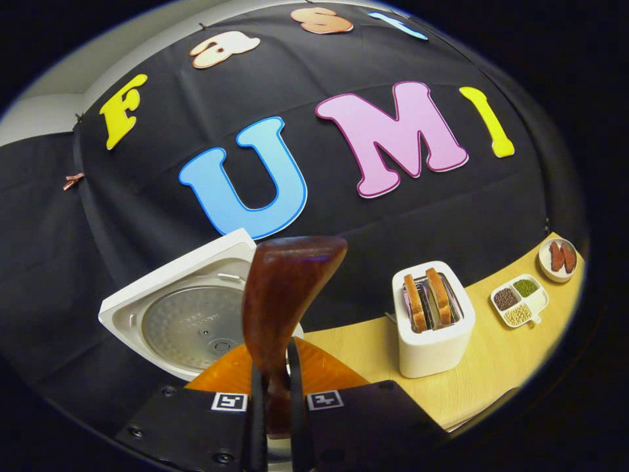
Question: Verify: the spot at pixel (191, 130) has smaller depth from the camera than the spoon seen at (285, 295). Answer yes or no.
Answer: no

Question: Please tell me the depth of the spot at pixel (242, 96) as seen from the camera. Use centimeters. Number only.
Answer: 43.0

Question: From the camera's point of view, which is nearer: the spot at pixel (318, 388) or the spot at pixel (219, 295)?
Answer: spot at pixel (318, 388)

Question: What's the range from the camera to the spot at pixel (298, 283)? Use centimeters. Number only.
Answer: 6.3

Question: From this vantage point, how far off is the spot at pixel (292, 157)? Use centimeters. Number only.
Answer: 48.2

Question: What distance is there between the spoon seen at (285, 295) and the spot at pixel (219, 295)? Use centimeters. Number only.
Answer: 18.0

